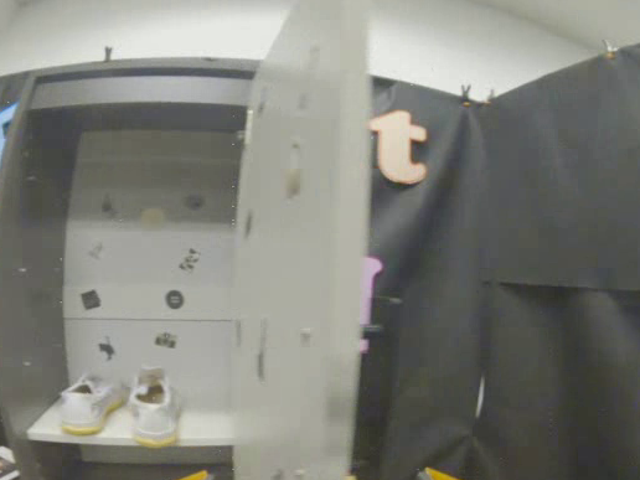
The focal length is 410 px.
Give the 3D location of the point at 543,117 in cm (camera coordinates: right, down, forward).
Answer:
(69.1, -49.4, 110.5)

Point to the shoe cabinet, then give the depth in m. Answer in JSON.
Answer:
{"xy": [20, 282], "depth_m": 0.523}

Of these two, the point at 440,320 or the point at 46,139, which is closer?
the point at 46,139

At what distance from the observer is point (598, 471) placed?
2.388 feet

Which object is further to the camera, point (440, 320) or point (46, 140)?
point (440, 320)

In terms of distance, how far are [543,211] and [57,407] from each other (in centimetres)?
132.9

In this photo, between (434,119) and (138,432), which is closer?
(138,432)

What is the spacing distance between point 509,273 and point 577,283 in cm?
24.9

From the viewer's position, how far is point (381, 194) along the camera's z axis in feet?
4.01

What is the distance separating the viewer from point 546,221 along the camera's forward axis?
1.07 metres

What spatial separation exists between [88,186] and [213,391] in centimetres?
56.7

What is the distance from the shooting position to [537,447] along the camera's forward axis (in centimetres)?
93.1

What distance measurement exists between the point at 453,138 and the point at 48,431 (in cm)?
143.1

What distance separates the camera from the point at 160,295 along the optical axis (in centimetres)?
76.8

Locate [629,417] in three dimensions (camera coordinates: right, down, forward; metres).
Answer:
(0.805, 0.448, 0.717)

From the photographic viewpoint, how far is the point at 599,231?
0.91 m

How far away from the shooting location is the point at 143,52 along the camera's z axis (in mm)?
1291

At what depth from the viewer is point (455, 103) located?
1364 millimetres
